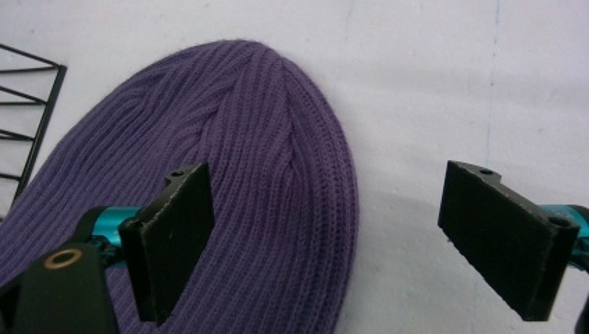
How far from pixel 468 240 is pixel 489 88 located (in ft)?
0.276

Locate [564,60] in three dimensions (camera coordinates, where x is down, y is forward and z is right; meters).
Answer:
(-0.045, 0.128, 0.115)

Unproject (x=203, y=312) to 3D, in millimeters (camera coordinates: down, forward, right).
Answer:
(67, 139, -42)

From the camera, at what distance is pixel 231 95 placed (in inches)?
6.16

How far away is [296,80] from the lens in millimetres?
146

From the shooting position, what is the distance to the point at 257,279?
0.441 feet

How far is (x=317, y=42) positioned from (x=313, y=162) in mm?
81

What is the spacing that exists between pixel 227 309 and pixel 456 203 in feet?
0.345

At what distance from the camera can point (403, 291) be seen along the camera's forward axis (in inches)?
5.00

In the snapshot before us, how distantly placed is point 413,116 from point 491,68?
0.130ft

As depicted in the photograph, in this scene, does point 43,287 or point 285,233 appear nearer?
point 43,287

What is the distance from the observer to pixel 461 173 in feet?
0.287

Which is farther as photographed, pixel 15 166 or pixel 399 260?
pixel 15 166

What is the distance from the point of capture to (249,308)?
13.2cm

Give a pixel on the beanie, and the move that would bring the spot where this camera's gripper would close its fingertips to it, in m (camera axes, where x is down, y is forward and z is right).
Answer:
[228,159], offset (-0.010, 0.038, -0.042)

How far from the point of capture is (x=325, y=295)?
11.9 cm

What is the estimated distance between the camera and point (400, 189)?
0.450 ft

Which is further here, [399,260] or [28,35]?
[28,35]
